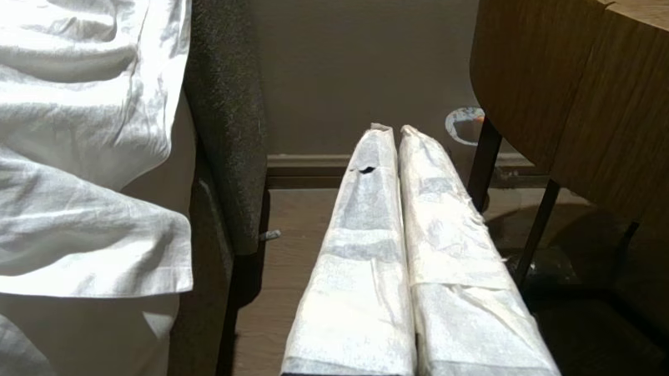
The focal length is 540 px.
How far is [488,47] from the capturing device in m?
0.481

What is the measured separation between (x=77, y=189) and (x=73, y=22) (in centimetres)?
11.8

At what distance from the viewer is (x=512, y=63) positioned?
17.57 inches

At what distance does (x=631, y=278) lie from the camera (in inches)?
34.84

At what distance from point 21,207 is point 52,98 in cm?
6.6

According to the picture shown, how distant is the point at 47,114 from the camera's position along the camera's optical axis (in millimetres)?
288

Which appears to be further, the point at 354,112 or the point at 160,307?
the point at 354,112

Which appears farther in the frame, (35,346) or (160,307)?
(160,307)

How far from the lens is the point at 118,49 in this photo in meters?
0.370

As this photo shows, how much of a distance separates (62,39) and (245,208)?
17.13 inches

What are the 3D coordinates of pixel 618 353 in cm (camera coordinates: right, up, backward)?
(42.2, -24.6, -79.4)

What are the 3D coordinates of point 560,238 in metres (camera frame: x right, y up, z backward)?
(0.394, -0.088, -0.932)

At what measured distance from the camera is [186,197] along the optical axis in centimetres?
57.2

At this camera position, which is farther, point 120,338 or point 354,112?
point 354,112

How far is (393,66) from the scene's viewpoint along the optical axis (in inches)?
34.40

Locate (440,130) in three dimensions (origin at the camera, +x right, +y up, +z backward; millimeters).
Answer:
(195, 105, -978)

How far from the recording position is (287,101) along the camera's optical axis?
0.928 m

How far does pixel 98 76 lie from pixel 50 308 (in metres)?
0.147

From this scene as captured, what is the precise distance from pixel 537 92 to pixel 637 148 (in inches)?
3.42

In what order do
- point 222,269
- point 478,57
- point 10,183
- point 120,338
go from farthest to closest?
point 222,269, point 478,57, point 120,338, point 10,183

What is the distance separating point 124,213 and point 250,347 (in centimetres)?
58.9

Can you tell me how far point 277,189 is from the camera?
3.467 feet

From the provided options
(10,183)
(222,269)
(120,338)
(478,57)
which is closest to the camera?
(10,183)
